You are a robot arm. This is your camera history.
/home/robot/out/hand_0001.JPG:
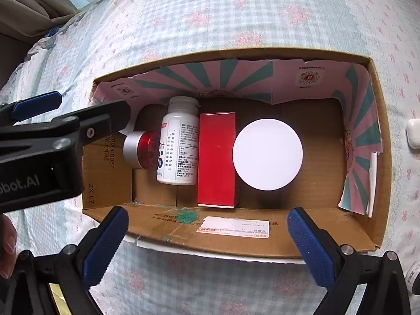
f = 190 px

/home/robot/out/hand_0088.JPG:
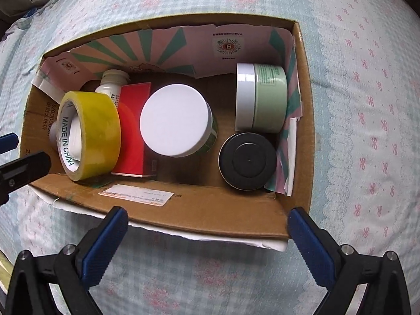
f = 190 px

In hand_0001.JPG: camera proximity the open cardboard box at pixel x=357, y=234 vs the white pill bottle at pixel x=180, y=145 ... the open cardboard box
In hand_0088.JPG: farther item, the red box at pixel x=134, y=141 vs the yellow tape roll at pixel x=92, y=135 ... the red box
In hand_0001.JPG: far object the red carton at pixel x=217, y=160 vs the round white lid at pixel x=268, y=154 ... the red carton
